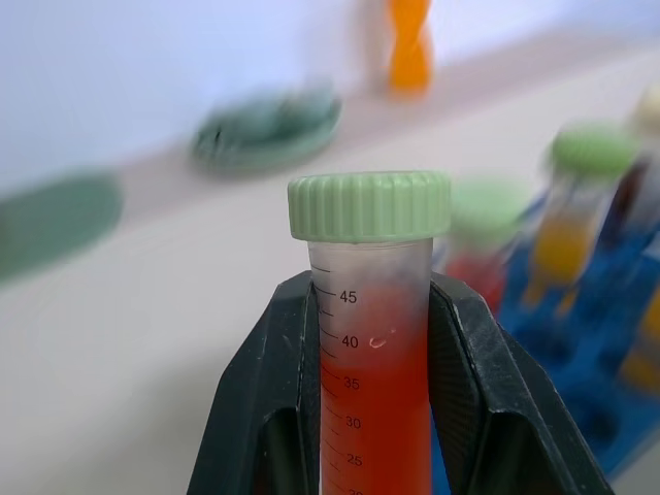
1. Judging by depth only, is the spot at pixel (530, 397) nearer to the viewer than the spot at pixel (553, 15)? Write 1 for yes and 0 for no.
1
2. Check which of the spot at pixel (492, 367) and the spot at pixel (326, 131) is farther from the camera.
The spot at pixel (326, 131) is the farther one.
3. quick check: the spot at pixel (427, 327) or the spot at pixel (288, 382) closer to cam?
The spot at pixel (288, 382) is closer to the camera.
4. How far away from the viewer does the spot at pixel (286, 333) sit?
The spot at pixel (286, 333) sits about 7.1 centimetres away.
